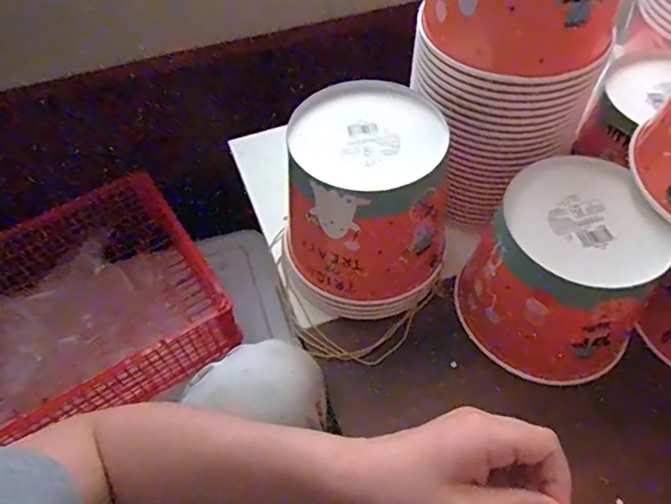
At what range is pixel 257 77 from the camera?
97.1 centimetres

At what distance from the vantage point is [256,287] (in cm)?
114.7

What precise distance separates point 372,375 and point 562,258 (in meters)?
0.201

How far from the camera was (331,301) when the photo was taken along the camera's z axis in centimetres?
50.6

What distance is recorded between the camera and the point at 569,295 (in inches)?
15.33

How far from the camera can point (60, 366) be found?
3.024 feet

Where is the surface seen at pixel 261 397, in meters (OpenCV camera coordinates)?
(-0.056, 0.111, 0.396)

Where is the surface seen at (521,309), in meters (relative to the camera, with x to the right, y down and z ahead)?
(0.152, 0.047, 0.424)

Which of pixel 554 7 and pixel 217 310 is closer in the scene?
pixel 554 7

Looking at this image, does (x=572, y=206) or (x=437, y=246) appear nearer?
(x=572, y=206)

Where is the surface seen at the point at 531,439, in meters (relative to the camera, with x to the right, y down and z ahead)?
(0.100, 0.096, 0.263)

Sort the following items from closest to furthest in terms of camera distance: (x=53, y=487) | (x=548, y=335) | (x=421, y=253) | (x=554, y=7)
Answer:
1. (x=53, y=487)
2. (x=554, y=7)
3. (x=548, y=335)
4. (x=421, y=253)

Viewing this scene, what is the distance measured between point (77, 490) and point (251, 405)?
4.94 inches

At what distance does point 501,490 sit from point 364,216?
0.222m

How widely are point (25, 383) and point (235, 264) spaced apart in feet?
1.435

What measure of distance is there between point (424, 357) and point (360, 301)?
0.082 meters

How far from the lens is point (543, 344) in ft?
1.415

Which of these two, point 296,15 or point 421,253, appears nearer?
point 421,253

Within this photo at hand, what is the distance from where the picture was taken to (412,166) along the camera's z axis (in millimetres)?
411

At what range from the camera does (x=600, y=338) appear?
0.424 meters

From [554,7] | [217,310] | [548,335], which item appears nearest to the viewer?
[554,7]

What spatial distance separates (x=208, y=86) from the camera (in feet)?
3.003

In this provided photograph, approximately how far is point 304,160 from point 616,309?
26.7 cm
